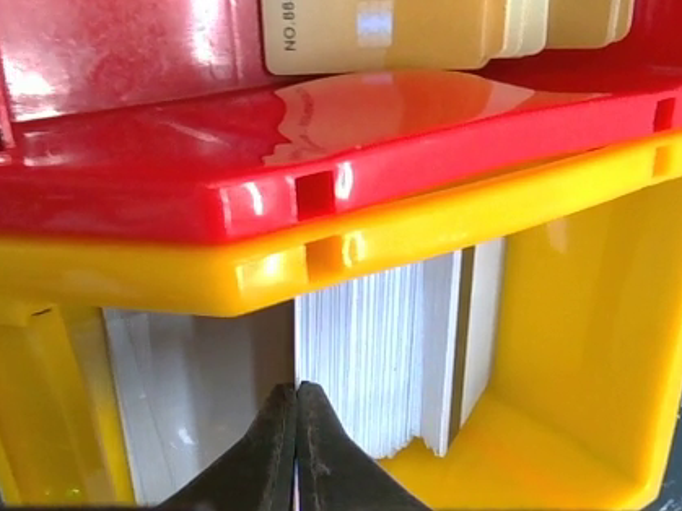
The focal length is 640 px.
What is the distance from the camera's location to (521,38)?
0.575 ft

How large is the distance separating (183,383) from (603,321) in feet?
0.422

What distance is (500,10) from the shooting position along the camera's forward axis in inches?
6.66

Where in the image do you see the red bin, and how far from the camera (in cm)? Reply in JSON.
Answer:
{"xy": [108, 160], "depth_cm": 10.1}

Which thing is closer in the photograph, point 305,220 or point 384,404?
point 305,220

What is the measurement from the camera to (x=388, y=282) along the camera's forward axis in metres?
0.192

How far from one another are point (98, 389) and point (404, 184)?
0.255 feet

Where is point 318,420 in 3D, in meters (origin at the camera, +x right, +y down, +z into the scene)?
(-0.004, 0.029, 0.112)

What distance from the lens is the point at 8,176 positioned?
9.4cm

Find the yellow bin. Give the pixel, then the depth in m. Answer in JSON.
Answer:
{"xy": [629, 323], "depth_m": 0.194}

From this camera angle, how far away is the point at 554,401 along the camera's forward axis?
21.9 cm

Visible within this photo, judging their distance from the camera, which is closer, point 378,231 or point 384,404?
point 378,231

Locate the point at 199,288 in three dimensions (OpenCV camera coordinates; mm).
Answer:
(-21, 5, 92)

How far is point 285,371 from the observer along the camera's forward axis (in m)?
0.166

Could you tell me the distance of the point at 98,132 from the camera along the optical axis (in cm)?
12.3

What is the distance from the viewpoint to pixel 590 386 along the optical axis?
0.208 metres

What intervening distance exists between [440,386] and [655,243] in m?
0.078

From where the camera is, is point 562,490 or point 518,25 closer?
point 518,25
